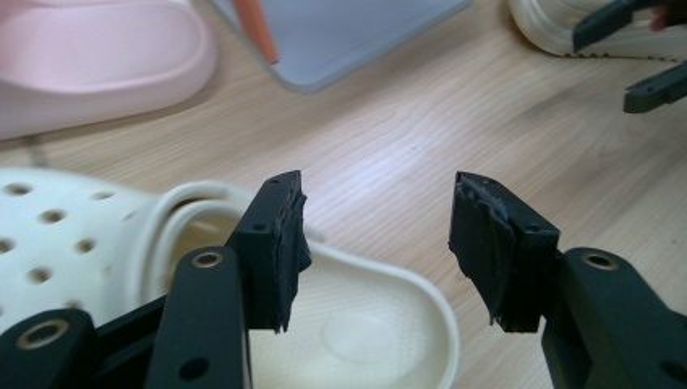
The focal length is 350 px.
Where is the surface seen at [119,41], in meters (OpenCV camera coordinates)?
(-0.171, -0.117, 0.265)

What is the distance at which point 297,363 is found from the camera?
20.5cm

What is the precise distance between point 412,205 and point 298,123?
4.12 inches

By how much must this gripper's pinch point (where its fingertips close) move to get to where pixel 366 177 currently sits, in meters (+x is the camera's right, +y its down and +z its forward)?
(0.007, -0.015, 0.148)

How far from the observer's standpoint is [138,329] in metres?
0.068

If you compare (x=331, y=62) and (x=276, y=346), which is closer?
(x=276, y=346)

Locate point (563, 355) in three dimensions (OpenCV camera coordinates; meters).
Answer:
(0.043, 0.032, 0.068)

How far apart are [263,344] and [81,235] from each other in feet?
0.378

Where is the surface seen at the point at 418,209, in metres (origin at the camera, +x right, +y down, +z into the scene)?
(0.055, 0.011, 0.257)

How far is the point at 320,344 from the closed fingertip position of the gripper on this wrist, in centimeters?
13.5

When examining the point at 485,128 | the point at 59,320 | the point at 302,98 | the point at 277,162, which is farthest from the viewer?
the point at 485,128

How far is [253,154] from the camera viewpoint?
25.1cm

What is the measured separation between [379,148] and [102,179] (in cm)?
19.1

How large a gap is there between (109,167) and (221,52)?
12.2cm

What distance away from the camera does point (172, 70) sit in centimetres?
23.8

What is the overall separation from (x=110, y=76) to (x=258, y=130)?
0.109 metres

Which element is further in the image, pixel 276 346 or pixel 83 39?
pixel 83 39

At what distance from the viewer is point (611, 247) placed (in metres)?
0.274

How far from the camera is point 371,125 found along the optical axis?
0.914ft

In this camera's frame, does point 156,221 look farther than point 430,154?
No

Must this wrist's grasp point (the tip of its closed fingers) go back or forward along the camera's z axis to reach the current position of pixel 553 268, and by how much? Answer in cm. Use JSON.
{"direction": "back", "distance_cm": 3.7}

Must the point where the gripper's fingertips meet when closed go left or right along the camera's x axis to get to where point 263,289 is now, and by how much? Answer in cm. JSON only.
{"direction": "left", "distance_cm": 2.8}

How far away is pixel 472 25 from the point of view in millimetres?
345

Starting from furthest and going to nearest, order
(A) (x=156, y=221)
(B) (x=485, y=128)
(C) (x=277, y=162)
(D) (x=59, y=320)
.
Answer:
1. (B) (x=485, y=128)
2. (C) (x=277, y=162)
3. (A) (x=156, y=221)
4. (D) (x=59, y=320)

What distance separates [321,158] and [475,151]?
12.7 cm

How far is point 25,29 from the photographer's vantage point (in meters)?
0.259

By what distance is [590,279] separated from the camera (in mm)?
64
